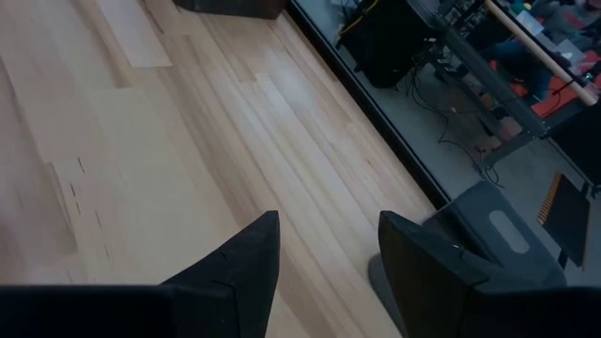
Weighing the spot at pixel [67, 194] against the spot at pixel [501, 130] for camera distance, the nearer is the spot at pixel [67, 194].
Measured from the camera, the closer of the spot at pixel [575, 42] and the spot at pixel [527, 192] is the spot at pixel [575, 42].
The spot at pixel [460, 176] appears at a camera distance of 2.25 m.
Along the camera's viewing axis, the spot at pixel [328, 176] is 0.36 m out.
